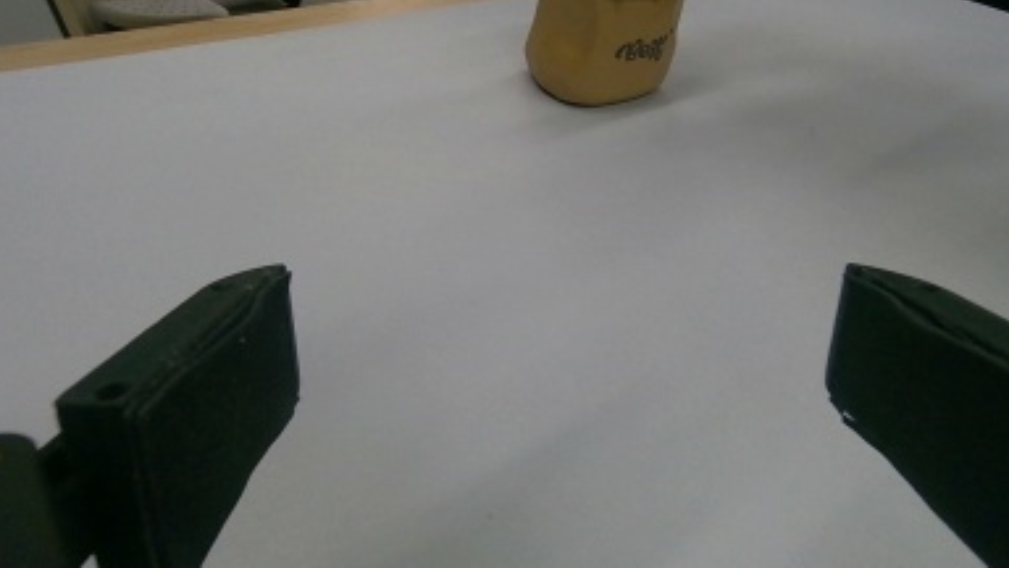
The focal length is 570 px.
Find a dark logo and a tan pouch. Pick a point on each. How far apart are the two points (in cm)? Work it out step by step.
Dark logo: pixel (645, 48), depth: about 30.3 cm
Tan pouch: pixel (603, 40), depth: about 29.2 cm
Gap in the image plane: about 2.4 cm
Depth gap = 30.3 - 29.2 = 1.1 cm
Distance = sqrt(gap in the image plane^2 + depth gap^2) = sqrt(2.4^2 + 1.1^2) = 2.6 cm
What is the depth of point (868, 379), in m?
0.080
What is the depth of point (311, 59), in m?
0.346
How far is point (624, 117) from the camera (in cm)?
31.5
